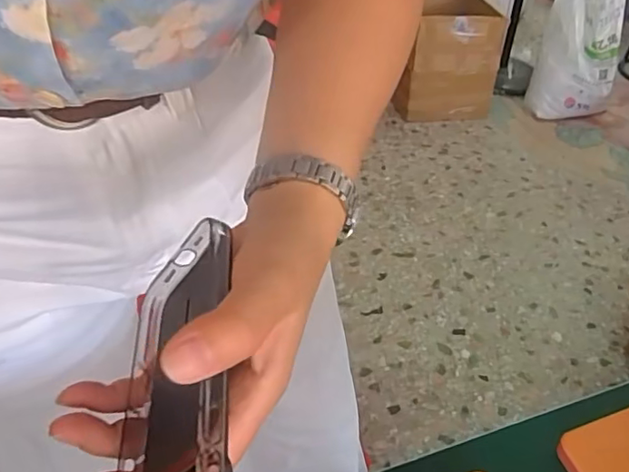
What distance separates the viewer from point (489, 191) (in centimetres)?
191.4

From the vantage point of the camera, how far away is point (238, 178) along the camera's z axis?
18.44 inches

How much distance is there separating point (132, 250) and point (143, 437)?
0.707ft

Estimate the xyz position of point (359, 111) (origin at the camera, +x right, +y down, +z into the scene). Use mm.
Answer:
(29, -70, 328)

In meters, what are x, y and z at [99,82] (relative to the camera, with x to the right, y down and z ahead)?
(-0.090, -0.065, 0.279)

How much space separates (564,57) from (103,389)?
2381mm

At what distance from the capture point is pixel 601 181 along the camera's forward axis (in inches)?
77.21

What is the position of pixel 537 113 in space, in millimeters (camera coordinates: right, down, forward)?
(976, -533, 2307)

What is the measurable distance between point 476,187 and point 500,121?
0.531 metres

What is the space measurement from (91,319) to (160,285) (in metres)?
0.245

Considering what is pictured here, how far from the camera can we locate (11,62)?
256 millimetres

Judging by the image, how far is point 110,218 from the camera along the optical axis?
0.415m

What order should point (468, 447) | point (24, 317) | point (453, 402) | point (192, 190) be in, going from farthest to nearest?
point (453, 402), point (24, 317), point (192, 190), point (468, 447)

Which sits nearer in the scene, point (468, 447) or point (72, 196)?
point (468, 447)

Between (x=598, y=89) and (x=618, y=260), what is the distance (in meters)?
0.953

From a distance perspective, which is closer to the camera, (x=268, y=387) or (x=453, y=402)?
(x=268, y=387)

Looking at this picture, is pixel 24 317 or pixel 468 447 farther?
pixel 24 317

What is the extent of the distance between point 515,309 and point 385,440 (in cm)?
55.7

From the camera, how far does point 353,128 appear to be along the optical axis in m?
0.321

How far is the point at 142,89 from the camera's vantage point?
11.92 inches

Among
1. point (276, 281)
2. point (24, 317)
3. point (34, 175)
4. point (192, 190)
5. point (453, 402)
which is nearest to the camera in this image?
point (276, 281)

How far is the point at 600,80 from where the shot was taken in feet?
7.144

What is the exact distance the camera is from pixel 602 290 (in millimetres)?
1484
